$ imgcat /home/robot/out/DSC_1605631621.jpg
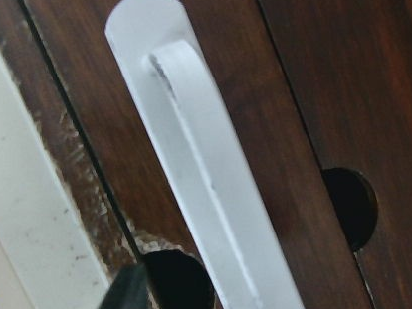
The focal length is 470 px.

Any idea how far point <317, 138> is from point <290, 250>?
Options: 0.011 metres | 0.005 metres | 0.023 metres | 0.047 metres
0.047 metres
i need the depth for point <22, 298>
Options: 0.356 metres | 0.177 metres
0.177 metres
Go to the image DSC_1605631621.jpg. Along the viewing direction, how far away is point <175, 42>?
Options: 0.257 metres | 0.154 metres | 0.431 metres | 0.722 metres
0.154 metres
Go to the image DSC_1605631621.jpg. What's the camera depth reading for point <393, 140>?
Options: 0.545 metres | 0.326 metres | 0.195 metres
0.195 metres
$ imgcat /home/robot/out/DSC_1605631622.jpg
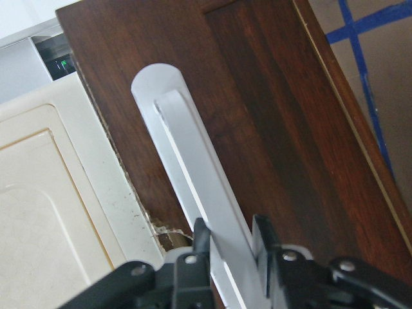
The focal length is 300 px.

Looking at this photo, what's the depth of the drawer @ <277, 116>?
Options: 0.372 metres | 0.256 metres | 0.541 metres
0.256 metres
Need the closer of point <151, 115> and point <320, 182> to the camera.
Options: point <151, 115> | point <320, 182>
point <151, 115>
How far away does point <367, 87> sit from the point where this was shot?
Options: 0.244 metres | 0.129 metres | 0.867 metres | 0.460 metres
0.244 metres
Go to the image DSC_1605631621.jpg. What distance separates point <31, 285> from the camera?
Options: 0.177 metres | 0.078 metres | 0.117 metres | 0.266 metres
0.177 metres
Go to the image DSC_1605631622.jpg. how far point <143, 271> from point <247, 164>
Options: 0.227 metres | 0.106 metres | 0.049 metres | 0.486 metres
0.106 metres
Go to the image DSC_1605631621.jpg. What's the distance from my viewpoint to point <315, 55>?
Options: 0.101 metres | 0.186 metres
0.186 metres
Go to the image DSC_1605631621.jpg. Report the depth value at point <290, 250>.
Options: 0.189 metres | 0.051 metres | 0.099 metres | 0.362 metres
0.189 metres
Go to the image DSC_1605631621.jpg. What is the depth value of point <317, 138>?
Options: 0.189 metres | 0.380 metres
0.189 metres
